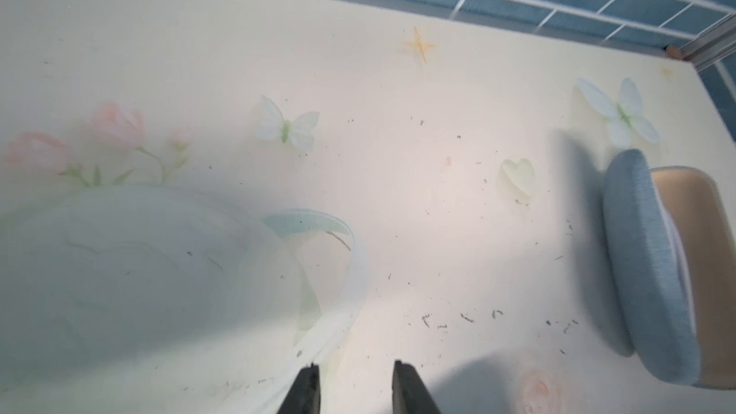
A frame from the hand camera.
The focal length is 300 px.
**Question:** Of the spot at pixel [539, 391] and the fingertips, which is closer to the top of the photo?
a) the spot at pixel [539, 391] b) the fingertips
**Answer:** b

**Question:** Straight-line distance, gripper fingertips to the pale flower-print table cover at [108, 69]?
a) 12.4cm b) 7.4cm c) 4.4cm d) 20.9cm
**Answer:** d

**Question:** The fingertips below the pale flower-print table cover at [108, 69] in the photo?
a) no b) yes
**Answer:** b

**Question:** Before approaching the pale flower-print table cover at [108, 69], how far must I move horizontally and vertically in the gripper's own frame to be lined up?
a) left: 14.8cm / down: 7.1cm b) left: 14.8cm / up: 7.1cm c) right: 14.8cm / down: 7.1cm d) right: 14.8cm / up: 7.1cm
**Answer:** b

